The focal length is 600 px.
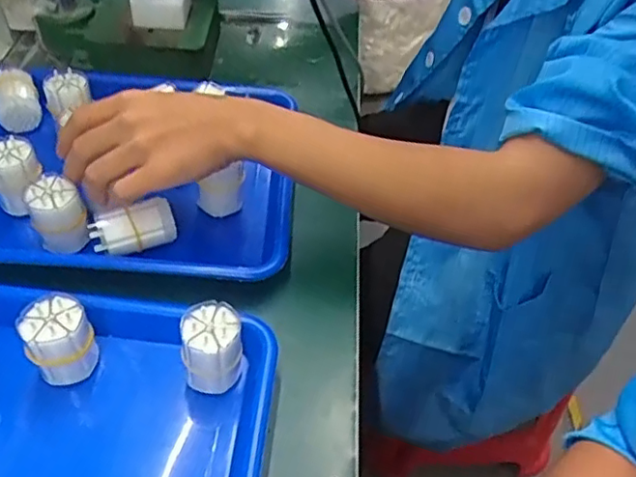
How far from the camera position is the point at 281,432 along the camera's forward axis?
0.502 meters

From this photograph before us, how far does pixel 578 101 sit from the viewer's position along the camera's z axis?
0.425 meters

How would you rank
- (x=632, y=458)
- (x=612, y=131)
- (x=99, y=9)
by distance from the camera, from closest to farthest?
(x=632, y=458)
(x=612, y=131)
(x=99, y=9)

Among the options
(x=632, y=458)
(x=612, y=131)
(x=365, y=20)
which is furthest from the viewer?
(x=365, y=20)

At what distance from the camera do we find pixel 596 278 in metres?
0.703

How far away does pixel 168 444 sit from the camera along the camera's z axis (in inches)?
16.00

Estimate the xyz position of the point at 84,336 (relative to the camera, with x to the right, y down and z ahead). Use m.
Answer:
(-0.155, 0.065, 0.400)

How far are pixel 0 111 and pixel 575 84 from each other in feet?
1.619

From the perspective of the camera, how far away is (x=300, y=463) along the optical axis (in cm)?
50.6

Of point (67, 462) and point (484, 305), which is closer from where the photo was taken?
point (67, 462)

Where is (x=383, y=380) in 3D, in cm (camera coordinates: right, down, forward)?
(8.5, 18.6, 79.0)

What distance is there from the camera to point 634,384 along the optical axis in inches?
16.22

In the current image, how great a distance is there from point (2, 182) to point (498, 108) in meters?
0.477

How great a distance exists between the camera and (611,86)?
40.8 cm

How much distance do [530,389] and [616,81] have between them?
20.48 inches

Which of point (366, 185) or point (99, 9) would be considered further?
point (99, 9)

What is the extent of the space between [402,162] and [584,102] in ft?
0.433

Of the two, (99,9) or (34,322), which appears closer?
(34,322)

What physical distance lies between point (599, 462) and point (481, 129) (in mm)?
374

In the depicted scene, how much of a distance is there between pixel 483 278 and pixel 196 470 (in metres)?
0.427

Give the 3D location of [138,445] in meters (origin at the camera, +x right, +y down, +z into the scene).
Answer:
(-0.121, 0.140, 0.408)

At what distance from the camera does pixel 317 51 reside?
2.421 ft

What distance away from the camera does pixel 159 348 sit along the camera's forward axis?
437 millimetres
